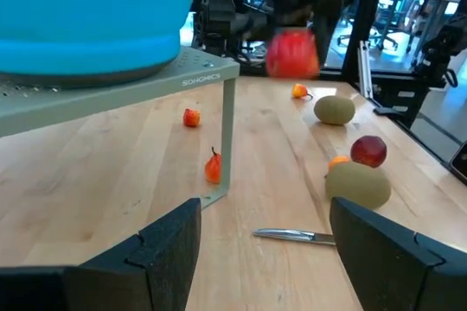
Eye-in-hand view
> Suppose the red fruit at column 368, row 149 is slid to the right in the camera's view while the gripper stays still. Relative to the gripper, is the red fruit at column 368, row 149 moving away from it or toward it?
away from it
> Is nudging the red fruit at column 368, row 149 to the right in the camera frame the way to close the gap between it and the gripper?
no
